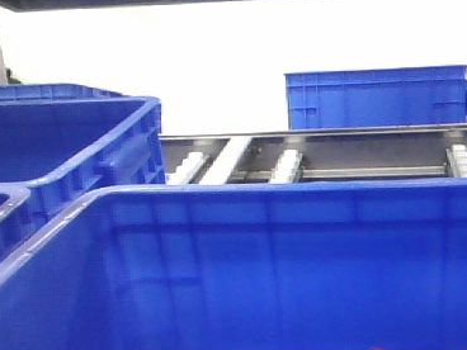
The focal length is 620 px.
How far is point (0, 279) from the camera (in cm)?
37.4
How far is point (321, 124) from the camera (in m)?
1.523
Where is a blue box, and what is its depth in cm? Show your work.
Pixel: (404, 95)
Edge pixels: (288, 101), (464, 94)
Size in the image = √((464 - 288)² + (101 - 94)²) = 176 px
Actual size ≈ 41.8 cm
Distance = focal length × actual size / size in the image = 620 × 41.8 / 176 = 147.2 cm
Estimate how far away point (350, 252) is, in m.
0.506
